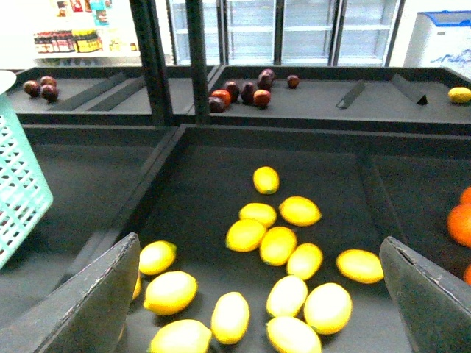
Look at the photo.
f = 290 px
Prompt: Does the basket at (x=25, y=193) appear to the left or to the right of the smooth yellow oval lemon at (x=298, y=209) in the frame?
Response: Left.

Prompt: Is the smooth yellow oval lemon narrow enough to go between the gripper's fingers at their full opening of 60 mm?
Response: Nope.

